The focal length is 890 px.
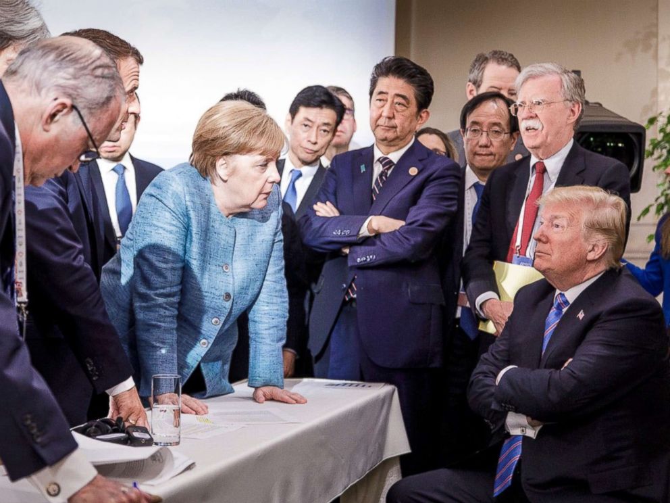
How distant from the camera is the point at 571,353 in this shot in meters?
2.41

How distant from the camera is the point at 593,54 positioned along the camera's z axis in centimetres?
595

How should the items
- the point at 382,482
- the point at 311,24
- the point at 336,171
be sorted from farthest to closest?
the point at 311,24, the point at 336,171, the point at 382,482

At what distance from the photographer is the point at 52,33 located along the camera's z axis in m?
2.92

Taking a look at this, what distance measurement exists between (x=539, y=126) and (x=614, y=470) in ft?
4.16

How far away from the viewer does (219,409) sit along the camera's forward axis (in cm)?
227

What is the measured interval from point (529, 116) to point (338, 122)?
3.31 feet

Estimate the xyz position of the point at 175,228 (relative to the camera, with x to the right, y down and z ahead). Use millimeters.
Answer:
(-406, -58, 2275)

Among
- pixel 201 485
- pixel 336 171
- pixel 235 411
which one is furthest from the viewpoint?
pixel 336 171

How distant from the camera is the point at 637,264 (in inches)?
230

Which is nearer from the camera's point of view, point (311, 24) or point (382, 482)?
point (382, 482)

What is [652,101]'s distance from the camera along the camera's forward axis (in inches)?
228

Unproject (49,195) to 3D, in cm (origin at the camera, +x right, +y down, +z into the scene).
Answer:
(-58, -11, 181)

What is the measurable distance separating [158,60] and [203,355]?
1.43 meters

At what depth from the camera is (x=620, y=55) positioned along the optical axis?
19.3 feet

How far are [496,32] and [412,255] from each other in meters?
3.64

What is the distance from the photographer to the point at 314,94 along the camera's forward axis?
3773 millimetres

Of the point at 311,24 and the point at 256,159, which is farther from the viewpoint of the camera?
the point at 311,24

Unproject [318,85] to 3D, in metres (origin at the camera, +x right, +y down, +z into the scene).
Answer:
(-0.07, -0.71, 3.81)

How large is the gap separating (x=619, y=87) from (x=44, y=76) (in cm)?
515

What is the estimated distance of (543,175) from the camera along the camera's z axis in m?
3.07

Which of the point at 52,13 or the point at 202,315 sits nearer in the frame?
the point at 202,315

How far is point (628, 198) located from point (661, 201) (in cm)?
301
